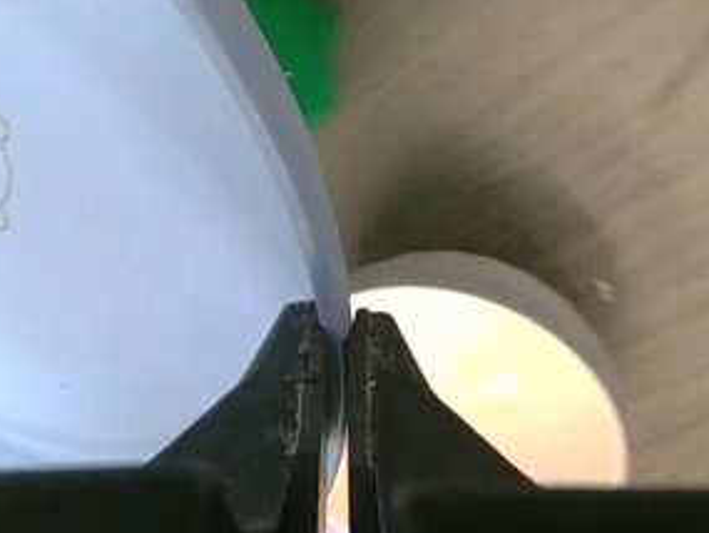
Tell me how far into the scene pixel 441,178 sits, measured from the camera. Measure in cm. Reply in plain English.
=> Pixel 441,178 sits about 34.1 cm away.
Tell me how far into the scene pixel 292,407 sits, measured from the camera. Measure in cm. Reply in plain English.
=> It's 10.3 cm away.
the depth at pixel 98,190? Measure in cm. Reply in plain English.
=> 16.4 cm from the camera.
